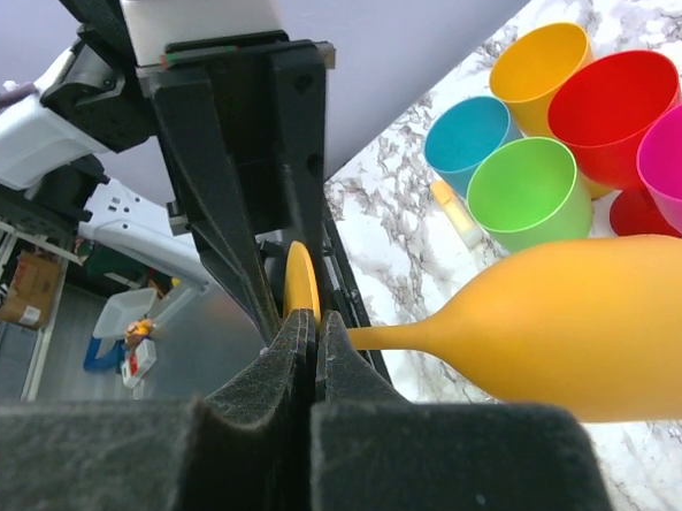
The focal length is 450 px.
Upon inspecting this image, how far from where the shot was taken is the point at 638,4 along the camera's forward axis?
547 millimetres

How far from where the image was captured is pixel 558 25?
0.385 meters

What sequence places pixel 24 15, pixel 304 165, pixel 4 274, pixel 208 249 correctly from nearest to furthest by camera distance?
1. pixel 304 165
2. pixel 208 249
3. pixel 24 15
4. pixel 4 274

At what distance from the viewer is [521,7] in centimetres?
72.4

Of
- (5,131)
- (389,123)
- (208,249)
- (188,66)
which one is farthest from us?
(389,123)

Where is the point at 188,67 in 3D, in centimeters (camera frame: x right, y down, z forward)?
(-5.4, -6.7, 15.9)

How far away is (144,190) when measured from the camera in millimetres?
791

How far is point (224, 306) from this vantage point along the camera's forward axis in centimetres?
84.6

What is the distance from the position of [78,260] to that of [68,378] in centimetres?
62.6

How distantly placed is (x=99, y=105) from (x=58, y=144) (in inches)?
4.20

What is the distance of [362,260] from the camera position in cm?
66.0

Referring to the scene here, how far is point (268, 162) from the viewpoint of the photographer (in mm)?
200

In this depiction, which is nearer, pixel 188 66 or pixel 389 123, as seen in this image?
pixel 188 66

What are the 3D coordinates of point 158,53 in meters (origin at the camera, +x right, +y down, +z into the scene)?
(-0.066, -0.073, 0.162)

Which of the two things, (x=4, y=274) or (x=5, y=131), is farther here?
(x=4, y=274)

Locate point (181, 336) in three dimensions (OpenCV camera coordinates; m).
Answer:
(-0.323, 0.164, 0.903)

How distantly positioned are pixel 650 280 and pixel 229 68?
0.176m

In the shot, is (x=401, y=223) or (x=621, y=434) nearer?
(x=621, y=434)

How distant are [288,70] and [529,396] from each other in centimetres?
15.2

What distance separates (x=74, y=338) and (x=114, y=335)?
21.8cm

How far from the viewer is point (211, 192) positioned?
17.5 cm

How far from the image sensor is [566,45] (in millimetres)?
392

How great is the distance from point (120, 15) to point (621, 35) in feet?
1.878
